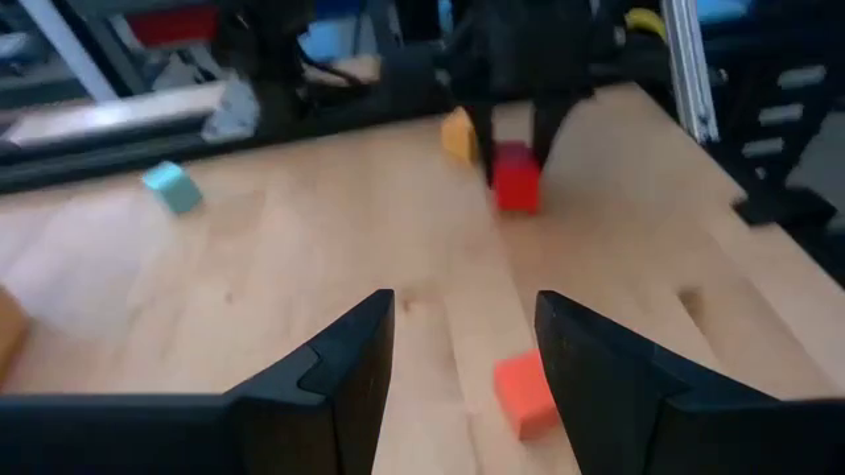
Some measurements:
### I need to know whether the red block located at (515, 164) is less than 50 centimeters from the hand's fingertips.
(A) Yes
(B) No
A

